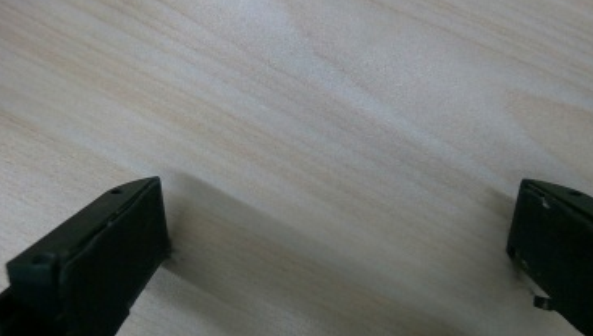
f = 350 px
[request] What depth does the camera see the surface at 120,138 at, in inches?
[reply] It's roughly 4.0 inches from the lens.
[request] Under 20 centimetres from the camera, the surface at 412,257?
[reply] yes
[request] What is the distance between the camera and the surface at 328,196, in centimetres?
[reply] I'd estimate 9.8 centimetres.
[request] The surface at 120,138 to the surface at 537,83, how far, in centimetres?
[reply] That's roughly 12.1 centimetres.
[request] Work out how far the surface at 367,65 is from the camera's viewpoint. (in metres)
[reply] Around 0.101 metres.
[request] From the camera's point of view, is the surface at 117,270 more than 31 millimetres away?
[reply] yes
